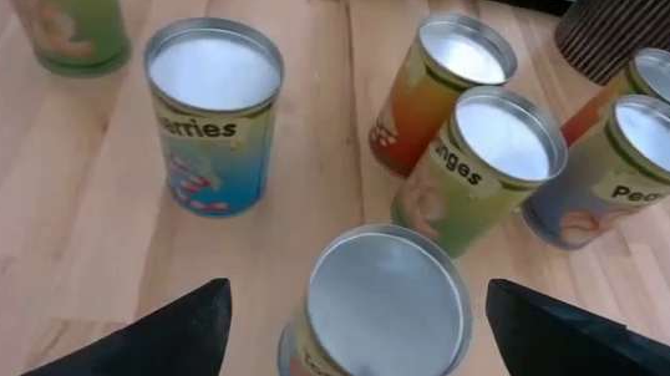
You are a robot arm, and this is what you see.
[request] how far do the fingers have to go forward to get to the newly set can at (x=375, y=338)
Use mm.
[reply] 32 millimetres more.
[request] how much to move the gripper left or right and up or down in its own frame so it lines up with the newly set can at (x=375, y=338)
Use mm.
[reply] It's 7 millimetres right and 37 millimetres down.
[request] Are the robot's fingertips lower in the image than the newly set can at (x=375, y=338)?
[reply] No.
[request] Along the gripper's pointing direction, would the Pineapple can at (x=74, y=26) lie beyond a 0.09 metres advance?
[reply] Yes.
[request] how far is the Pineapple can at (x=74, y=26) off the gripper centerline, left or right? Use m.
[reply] 0.179 metres left, more or less.
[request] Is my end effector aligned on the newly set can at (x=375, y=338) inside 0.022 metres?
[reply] No.
